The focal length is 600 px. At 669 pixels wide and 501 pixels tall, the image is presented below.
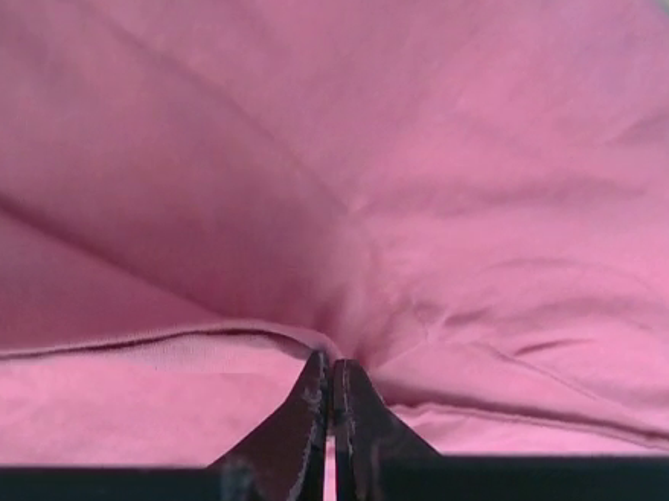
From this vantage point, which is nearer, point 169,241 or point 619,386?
point 169,241

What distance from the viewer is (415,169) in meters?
0.184

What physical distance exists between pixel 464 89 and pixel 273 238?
0.234 ft

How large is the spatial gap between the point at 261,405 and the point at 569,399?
0.137 meters

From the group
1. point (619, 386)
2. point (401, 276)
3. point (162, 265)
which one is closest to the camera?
point (162, 265)

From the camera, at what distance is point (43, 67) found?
147 millimetres

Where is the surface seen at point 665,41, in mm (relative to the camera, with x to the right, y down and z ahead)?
(102, -64, 186)

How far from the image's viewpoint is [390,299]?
0.203m

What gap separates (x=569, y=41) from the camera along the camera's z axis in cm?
17.7

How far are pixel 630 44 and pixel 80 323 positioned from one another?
185mm

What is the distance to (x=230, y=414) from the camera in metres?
0.210

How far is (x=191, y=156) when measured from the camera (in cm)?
16.7

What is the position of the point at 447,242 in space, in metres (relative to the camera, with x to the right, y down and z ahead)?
(0.037, -0.002, 0.198)

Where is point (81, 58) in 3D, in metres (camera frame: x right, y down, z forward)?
(-0.061, -0.046, 0.149)

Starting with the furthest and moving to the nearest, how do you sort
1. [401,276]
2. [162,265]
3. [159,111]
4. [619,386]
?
[619,386] → [401,276] → [162,265] → [159,111]

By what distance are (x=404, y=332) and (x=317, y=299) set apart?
0.121 feet

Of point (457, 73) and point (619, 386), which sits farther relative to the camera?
point (619, 386)

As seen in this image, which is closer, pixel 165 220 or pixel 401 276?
pixel 165 220

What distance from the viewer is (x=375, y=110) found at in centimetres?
17.5

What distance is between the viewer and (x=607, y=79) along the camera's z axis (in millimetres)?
184

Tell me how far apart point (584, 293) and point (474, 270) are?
5.0 centimetres

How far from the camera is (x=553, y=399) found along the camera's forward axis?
253 millimetres

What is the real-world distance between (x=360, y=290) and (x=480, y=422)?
92 mm
